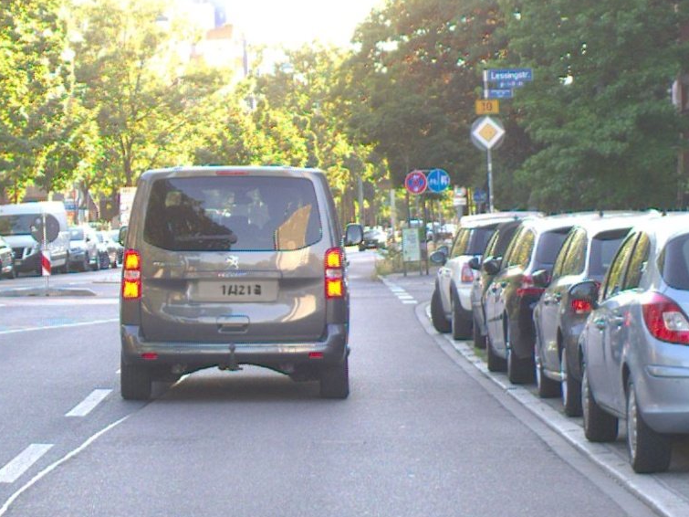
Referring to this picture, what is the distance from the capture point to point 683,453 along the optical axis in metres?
17.7

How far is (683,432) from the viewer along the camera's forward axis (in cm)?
1763

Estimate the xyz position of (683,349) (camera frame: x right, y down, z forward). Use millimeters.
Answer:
(1900, 503, 17536)

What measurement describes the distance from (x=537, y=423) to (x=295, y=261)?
2.71 m

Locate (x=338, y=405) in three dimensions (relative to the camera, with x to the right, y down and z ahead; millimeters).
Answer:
(-54, 1134, 24385)

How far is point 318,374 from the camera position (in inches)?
961

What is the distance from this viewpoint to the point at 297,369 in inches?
984

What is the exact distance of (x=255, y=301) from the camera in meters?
24.2

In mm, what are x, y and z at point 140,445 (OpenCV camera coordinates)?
(-1330, 1207, 20285)

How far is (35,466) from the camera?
1838cm

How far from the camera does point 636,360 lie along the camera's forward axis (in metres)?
19.1

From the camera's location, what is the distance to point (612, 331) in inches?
791

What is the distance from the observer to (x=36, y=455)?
1922cm
